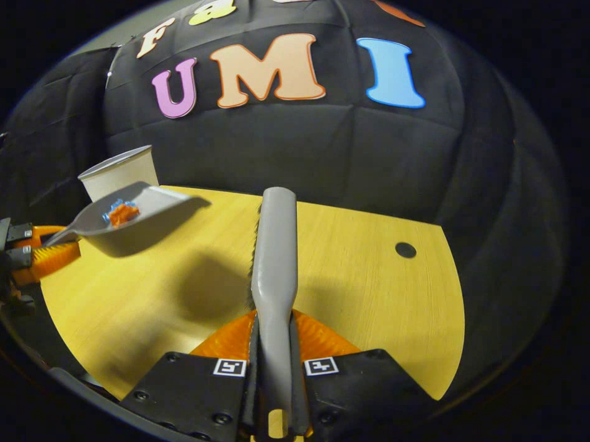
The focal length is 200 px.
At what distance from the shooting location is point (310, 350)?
0.269ft

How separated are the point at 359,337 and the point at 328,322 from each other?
67 millimetres

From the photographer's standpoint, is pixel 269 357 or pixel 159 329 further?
pixel 159 329

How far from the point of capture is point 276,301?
0.113m

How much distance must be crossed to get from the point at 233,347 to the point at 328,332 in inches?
2.18

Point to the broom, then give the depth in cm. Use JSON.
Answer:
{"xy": [274, 246], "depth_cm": 13.9}

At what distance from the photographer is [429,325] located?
276mm

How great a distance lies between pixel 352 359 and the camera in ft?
0.215

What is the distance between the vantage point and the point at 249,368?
2.50 inches

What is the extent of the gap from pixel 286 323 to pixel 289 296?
0.80 inches

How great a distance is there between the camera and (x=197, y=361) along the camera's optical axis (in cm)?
5.8

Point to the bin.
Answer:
[119,173]

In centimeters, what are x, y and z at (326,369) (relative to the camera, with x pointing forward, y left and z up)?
(6.0, -1.6, -7.0)

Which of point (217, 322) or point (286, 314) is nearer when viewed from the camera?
point (286, 314)

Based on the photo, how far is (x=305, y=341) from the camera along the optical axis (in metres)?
0.092

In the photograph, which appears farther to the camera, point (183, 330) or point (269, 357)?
point (183, 330)

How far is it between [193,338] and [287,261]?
0.272 metres

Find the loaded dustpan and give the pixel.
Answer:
(131, 215)

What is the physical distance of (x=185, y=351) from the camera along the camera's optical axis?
0.219 m

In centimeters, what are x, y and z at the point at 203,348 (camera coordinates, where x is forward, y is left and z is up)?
(7.5, 4.6, -7.6)
